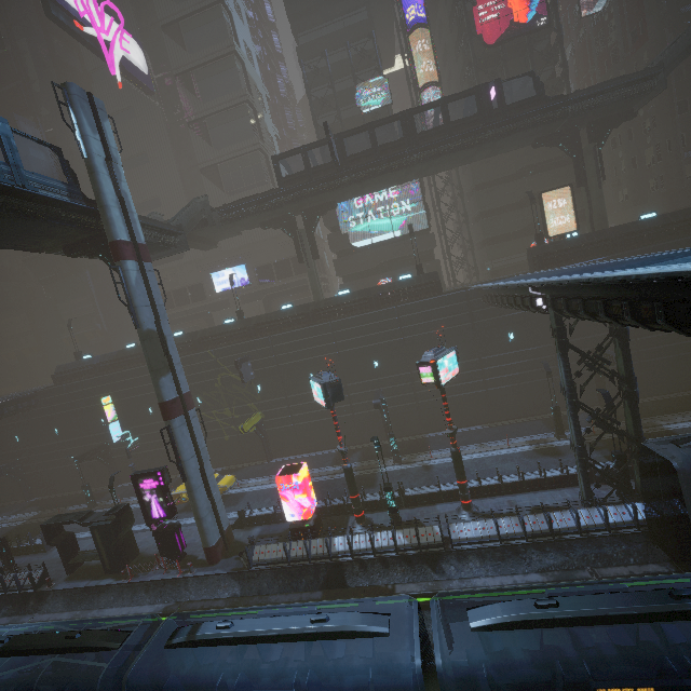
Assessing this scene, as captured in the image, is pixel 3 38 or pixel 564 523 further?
pixel 3 38

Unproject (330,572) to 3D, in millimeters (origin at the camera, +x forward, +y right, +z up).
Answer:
(18234, -769, -11995)

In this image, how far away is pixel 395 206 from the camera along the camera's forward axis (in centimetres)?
3881

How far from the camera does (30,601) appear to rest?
22.0 meters

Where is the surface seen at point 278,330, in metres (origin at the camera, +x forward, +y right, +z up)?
(32.81, -6.41, 1.38)

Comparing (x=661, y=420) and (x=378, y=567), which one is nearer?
(x=378, y=567)

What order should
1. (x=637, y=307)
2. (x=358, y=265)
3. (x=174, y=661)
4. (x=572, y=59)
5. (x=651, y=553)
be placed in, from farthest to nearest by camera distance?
(x=572, y=59) > (x=358, y=265) > (x=651, y=553) > (x=174, y=661) > (x=637, y=307)

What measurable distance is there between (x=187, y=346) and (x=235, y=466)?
43.0 ft

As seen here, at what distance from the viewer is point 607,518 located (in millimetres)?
15836

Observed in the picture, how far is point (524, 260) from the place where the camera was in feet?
125

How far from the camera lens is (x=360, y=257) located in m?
40.5

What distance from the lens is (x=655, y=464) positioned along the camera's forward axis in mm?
13523

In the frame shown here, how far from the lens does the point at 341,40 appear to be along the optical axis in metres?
38.3

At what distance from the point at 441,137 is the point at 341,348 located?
1934cm

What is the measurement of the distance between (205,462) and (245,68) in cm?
5085

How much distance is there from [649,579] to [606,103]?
103 feet

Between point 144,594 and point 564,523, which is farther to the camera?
point 144,594

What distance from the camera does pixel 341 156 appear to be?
2961 cm

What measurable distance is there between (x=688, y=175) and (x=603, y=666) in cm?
4437

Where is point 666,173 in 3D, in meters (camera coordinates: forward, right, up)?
(35.03, 32.57, 17.46)

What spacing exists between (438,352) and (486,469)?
1071cm

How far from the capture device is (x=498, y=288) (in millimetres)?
22516

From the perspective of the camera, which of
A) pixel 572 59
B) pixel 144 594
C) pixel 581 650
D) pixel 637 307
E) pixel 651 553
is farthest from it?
pixel 572 59
